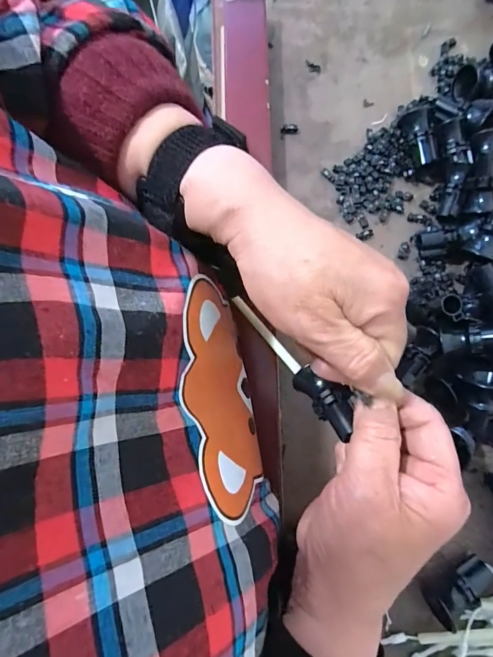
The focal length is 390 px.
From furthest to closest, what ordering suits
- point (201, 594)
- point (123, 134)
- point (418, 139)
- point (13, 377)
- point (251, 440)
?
point (418, 139)
point (251, 440)
point (123, 134)
point (201, 594)
point (13, 377)

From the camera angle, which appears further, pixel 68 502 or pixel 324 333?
pixel 324 333

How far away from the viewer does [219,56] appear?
1.324ft

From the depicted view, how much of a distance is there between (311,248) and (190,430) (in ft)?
0.340

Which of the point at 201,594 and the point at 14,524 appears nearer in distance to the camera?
the point at 14,524

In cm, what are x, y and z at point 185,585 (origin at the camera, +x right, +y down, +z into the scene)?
(-2.3, 10.3, 15.8)

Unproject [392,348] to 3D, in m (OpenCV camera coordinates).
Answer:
(0.073, 0.010, 0.186)

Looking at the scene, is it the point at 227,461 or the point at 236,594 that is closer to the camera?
the point at 236,594

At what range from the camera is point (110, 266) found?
16.8cm

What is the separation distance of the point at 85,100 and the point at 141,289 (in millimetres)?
100

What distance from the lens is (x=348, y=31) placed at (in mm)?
372

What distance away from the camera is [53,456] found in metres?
0.138

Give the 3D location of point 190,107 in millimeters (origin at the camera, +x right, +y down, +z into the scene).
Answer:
(-28, -120, 215)

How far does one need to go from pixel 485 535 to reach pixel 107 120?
360mm

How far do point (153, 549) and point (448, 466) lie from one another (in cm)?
14.1

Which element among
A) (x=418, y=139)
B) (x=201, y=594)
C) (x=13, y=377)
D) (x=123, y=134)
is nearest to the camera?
(x=13, y=377)

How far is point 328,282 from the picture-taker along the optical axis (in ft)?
0.551

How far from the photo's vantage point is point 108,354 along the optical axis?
6.11 inches

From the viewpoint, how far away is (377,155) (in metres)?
0.341

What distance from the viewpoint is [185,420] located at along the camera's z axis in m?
0.191

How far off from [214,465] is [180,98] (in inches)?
7.56

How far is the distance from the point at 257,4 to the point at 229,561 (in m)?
0.446

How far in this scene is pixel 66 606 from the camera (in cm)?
13.1
